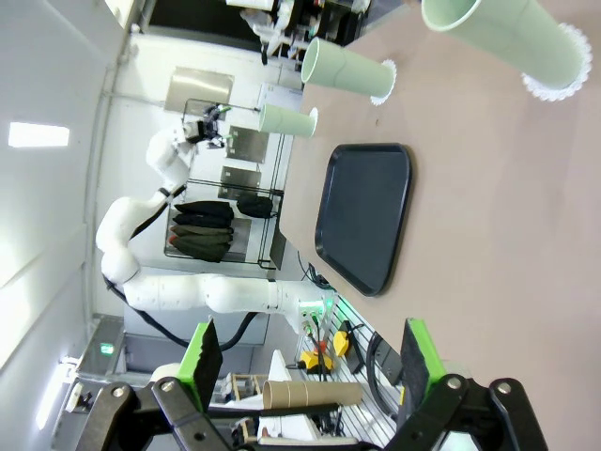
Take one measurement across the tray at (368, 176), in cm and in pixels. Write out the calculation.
Physical size ≈ 26.7 cm
Edges: (349, 281), (374, 144)
Apparent size = √((374 − 349)² + (281 − 144)²) = 139 px
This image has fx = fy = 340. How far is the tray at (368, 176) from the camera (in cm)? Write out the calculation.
Depth = focal length × physical size / apparent size = 340 × 26.7 / 139 = 65.3 cm
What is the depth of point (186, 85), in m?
3.789
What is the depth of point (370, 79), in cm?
56.7
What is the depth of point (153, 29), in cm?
347.1
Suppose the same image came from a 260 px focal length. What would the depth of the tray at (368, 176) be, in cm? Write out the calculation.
Depth = focal length × physical size / apparent size = 260 × 26.7 / 139 = 49.9 cm
